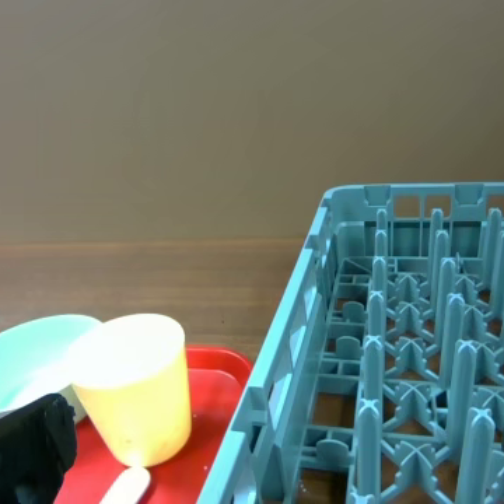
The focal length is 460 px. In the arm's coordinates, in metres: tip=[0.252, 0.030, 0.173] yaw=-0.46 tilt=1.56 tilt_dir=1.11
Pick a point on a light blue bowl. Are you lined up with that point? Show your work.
Light blue bowl: pixel (10, 371)
Where the gripper would land if lowered vertically: below the image
Gap right in the image ~ -0.255 m
Gap up in the image ~ 0.232 m
Image right, in the arm's axes = (cos(yaw), sin(yaw)) = (cos(-0.46), sin(-0.46)) = (0.896, -0.444)
Image up, in the arm's axes = (-sin(yaw), cos(yaw)) = (0.444, 0.896)
Move = gap right * image right + gap up * image up = -0.255 * (0.896, -0.444) + 0.232 * (0.444, 0.896) = (-0.125, 0.321) m
Target = tip + move = (0.252, 0.030) + (-0.125, 0.321) = (0.127, 0.351) m
Length of the move = sqrt((-0.125)**2 + 0.321**2) = 0.344 m
Lined up (within 0.02 m)? 0.344 >= 0.02, so no
